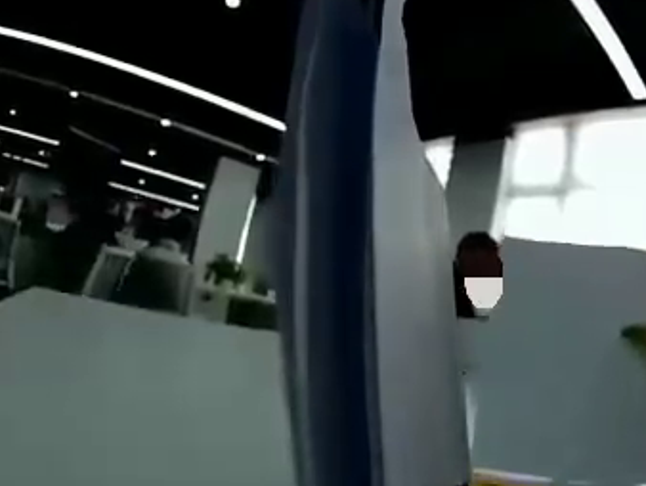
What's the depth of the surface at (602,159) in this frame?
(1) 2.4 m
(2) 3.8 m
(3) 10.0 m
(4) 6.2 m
(1) 2.4 m
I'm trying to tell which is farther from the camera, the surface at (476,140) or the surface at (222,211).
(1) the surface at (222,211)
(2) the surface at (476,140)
(1) the surface at (222,211)
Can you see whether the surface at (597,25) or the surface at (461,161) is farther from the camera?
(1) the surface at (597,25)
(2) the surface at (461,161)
(2) the surface at (461,161)
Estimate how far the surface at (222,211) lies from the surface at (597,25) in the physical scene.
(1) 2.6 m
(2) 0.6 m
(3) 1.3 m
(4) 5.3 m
(4) 5.3 m
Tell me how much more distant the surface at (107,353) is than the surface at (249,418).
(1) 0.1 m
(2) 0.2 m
(1) 0.1 m
